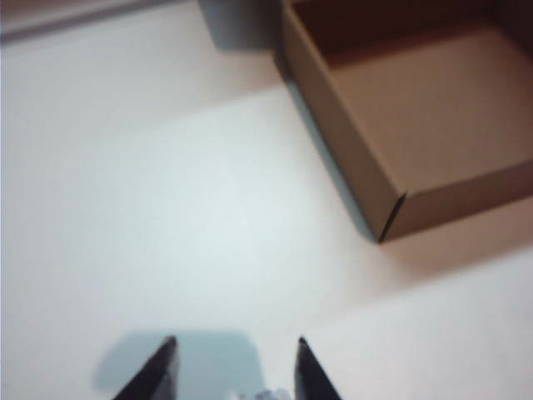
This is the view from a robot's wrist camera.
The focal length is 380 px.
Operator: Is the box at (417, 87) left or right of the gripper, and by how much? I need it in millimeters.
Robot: right by 126 mm
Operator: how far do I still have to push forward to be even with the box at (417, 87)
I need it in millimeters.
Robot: 257 mm
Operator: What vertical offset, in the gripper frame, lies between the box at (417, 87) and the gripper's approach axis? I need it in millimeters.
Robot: up by 10 mm
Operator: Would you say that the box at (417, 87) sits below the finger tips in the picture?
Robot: no
